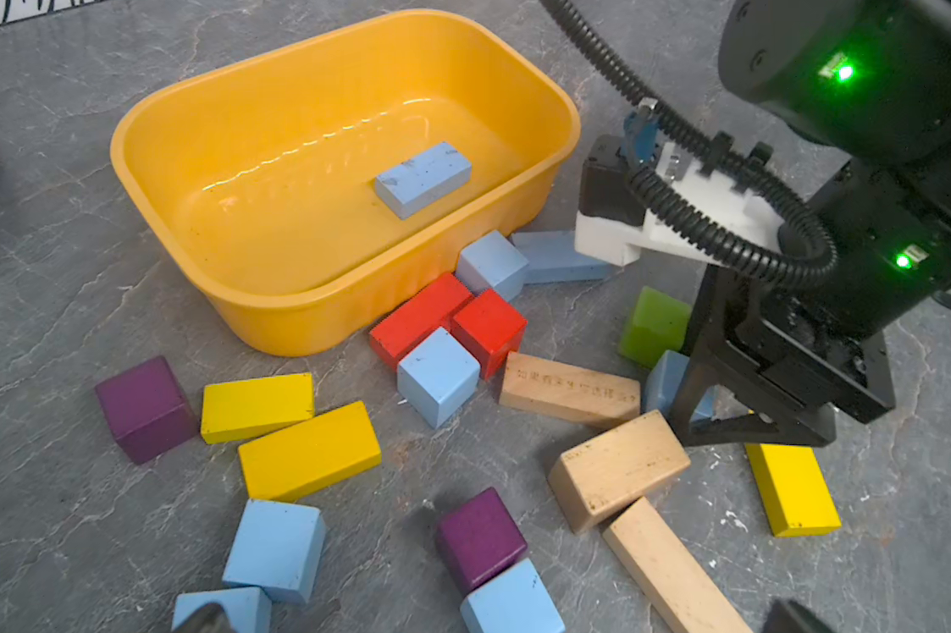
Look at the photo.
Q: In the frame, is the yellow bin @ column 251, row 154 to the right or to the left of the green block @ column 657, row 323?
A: Left.
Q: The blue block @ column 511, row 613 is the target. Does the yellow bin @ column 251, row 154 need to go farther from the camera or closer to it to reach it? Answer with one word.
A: Closer.
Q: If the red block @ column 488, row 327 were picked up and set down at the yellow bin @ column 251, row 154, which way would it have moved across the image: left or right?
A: Left.
